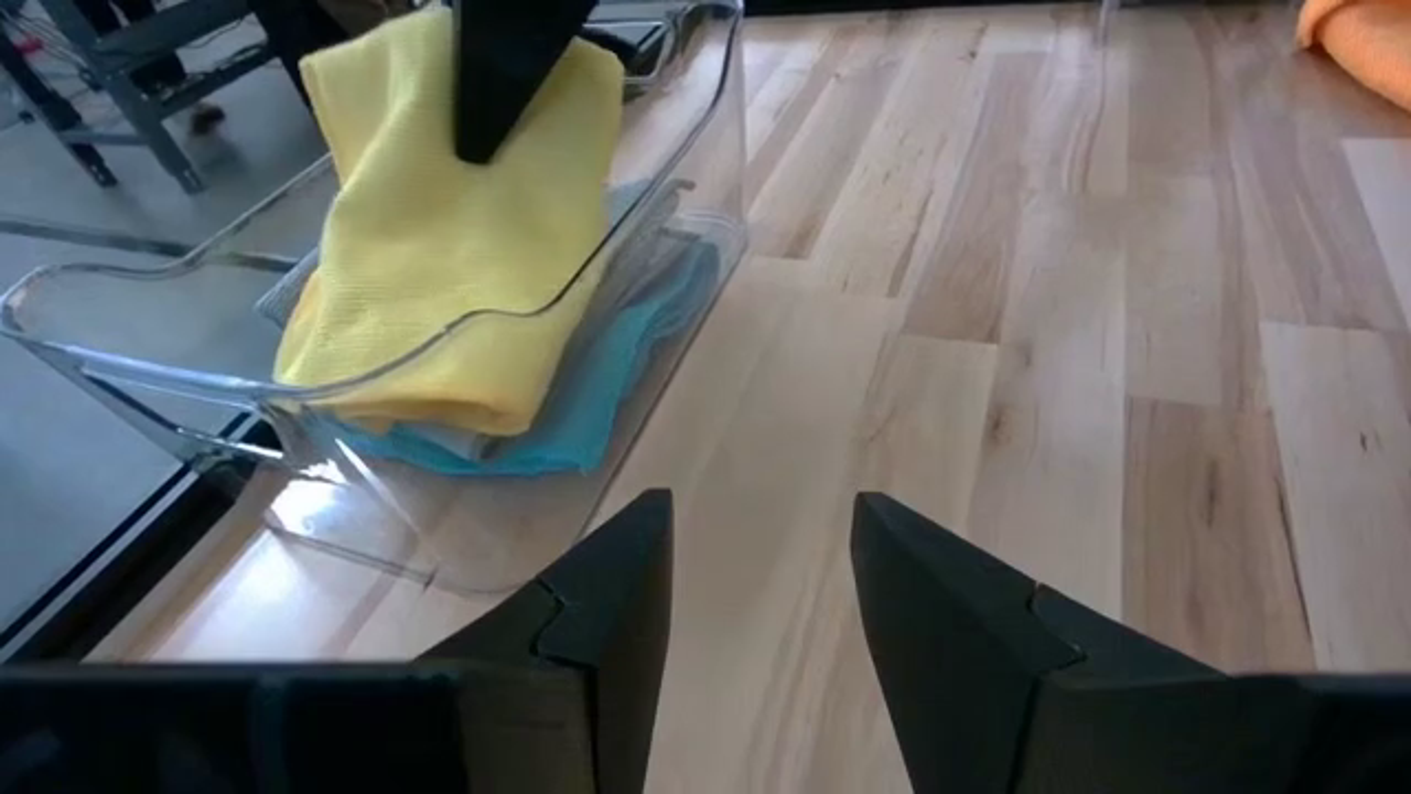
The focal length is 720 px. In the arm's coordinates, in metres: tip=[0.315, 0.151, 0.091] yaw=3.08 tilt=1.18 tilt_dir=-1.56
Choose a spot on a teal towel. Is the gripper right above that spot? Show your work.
Teal towel: pixel (600, 402)
Spot straight below the gripper: (827, 777)
Gap right in the picture ≈ -0.066 m
Gap up in the picture ≈ 0.124 m
Picture right, in the arm's axes = (cos(yaw), sin(yaw)) = (cos(3.08), sin(3.08)) = (-0.998, 0.062)
Picture up, in the arm's axes = (-sin(yaw), cos(yaw)) = (-0.062, -0.998)
Move = gap right × picture right + gap up × picture up = -0.066 × (-0.998, 0.062) + 0.124 × (-0.062, -0.998) = (0.058, -0.128) m
Target = tip + move = (0.315, 0.151) + (0.058, -0.128) = (0.373, 0.023) m
Distance to move = √(0.058² + (-0.128)²) = 0.141 m
Lined up (within 0.02 m)? 0.141 ≥ 0.02, so no
